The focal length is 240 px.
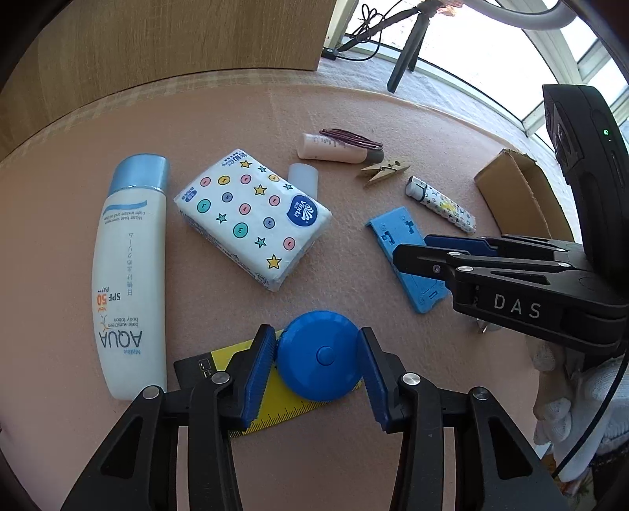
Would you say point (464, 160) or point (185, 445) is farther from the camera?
point (464, 160)

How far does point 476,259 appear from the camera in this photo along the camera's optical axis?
9.8cm

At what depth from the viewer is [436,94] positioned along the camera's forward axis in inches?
13.20

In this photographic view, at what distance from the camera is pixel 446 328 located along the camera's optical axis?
16.2 cm

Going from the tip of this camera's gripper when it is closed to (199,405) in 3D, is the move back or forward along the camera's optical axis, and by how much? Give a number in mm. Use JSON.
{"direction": "back", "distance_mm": 71}

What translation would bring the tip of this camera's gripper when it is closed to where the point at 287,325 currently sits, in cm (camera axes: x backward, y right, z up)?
(-0.3, -1.6, 0.2)

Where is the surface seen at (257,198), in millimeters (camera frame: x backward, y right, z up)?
(-122, -31, 37)

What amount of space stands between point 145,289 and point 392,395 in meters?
0.118

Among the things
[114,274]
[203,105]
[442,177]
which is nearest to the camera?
[114,274]

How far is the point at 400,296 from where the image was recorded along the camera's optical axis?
6.27 inches

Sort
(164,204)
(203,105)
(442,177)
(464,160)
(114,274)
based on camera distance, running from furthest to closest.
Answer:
(464,160), (442,177), (203,105), (164,204), (114,274)

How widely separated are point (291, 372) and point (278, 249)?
0.200ft

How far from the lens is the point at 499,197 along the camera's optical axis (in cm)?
21.5

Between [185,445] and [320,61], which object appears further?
[320,61]

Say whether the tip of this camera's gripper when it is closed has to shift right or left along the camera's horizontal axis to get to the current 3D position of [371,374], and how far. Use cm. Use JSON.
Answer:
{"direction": "right", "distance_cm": 2.2}

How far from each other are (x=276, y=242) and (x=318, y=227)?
1.00 inches

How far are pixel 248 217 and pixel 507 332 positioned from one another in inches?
10.02

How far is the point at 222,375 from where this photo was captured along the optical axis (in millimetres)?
76

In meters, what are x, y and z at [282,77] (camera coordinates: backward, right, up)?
(-0.219, -0.039, 0.226)

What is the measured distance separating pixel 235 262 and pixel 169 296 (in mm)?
45

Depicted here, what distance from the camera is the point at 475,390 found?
0.064m

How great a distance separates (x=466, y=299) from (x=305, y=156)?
0.145 meters

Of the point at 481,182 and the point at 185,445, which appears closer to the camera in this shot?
the point at 185,445

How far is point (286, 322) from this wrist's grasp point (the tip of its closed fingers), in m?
0.017

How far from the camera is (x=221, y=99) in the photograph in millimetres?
180

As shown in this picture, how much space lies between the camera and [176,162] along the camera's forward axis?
0.482ft

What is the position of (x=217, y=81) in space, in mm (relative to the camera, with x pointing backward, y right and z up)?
(-191, -109, 205)
